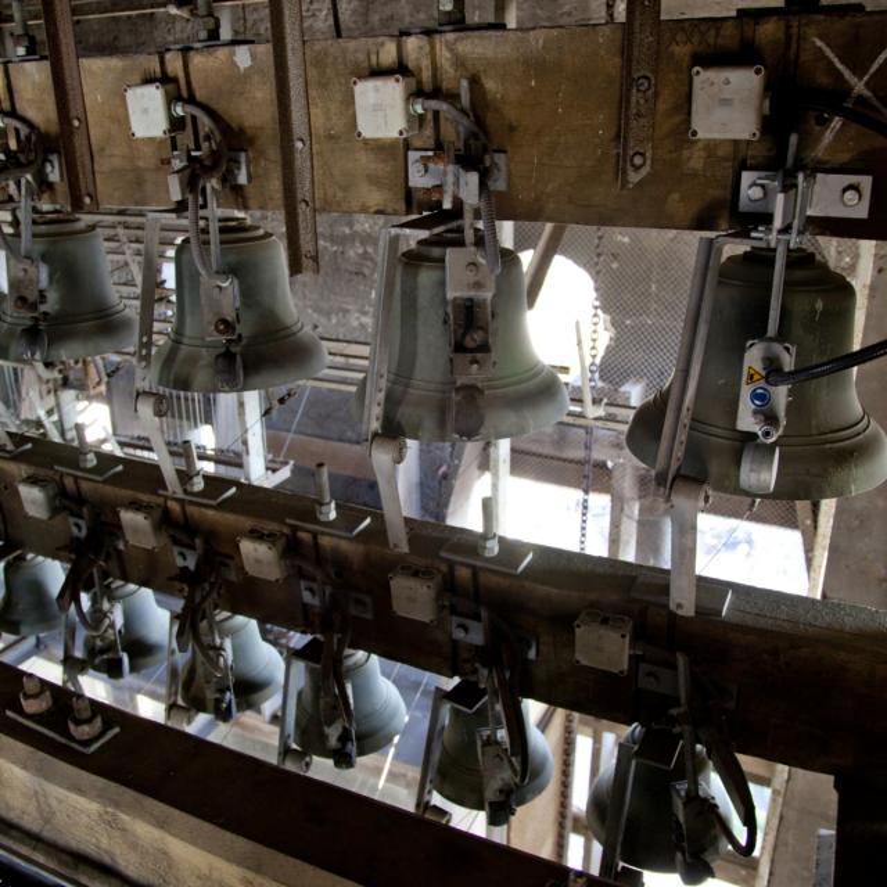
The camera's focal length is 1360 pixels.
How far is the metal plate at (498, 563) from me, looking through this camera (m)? ~1.941 m
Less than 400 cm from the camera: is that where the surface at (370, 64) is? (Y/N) Y
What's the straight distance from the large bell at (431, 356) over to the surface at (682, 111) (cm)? ~45.1 cm
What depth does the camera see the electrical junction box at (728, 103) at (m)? ~1.623 m
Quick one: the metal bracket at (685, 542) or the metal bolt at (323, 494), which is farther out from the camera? the metal bolt
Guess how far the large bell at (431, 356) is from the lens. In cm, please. ~182.1 cm
